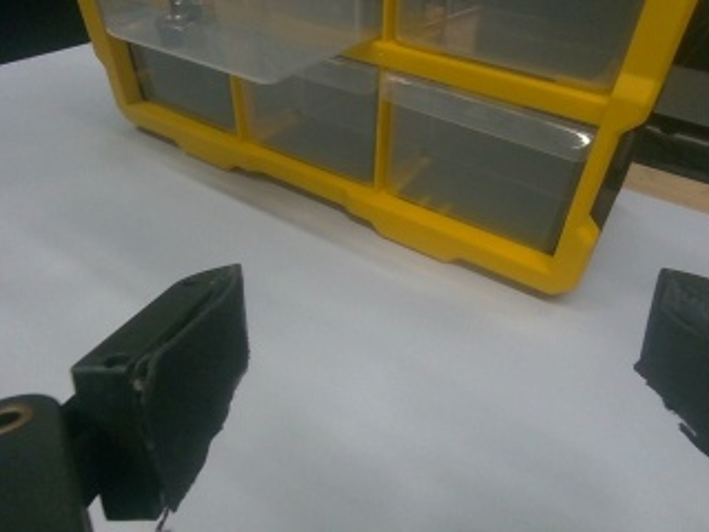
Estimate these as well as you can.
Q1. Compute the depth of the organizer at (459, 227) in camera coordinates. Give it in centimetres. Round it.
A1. 29 centimetres

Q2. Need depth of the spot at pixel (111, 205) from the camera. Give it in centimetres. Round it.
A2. 35 centimetres

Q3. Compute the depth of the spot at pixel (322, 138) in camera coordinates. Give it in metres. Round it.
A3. 0.33 metres

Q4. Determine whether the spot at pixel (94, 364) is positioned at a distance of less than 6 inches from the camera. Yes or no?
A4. yes

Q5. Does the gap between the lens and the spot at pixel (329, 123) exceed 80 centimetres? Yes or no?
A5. no

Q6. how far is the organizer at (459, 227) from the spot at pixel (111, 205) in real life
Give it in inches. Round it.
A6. 9 inches

